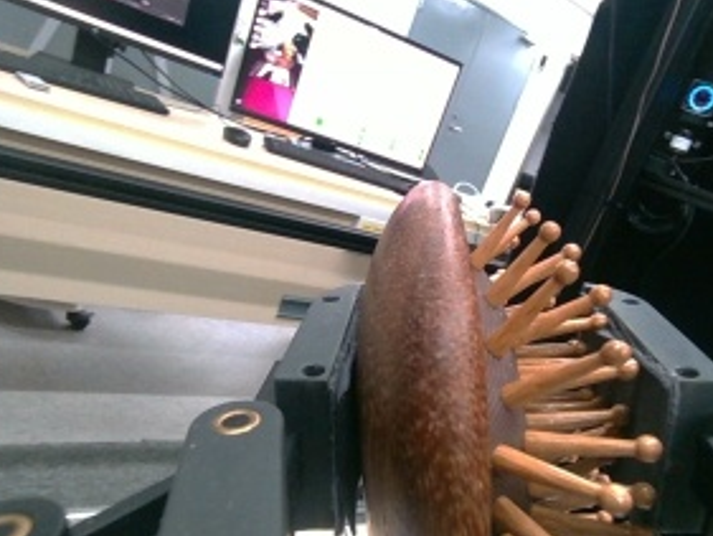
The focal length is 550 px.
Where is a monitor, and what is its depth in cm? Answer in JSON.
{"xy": [341, 82], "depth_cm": 156.0}
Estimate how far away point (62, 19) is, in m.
1.274
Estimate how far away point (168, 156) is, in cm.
110.3
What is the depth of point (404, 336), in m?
0.079
